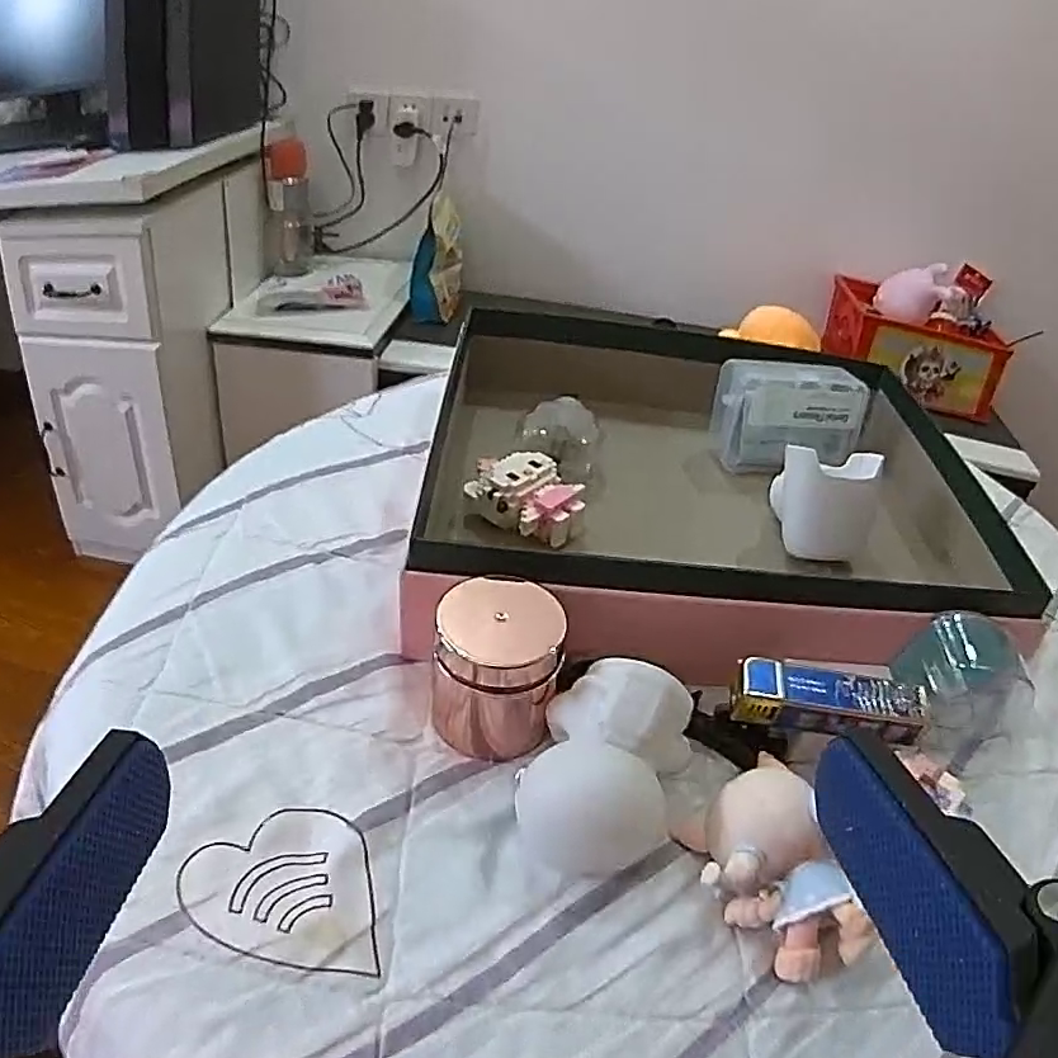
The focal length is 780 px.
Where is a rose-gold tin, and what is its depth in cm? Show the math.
Pixel: (500, 634)
Edges: (483, 758), (506, 579)
Size in the image = √((506 - 483)² + (758 - 579)²) = 180 px
True size ≈ 6.4 cm
Distance = focal length · true size / size in the image = 780 · 6.4 / 180 = 27.7 cm
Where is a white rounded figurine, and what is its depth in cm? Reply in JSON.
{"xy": [591, 806], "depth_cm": 22.3}
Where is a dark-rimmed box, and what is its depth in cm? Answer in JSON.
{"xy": [676, 571], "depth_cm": 28.0}
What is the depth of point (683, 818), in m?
0.255
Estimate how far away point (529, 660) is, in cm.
25.0
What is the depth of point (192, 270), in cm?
115.7
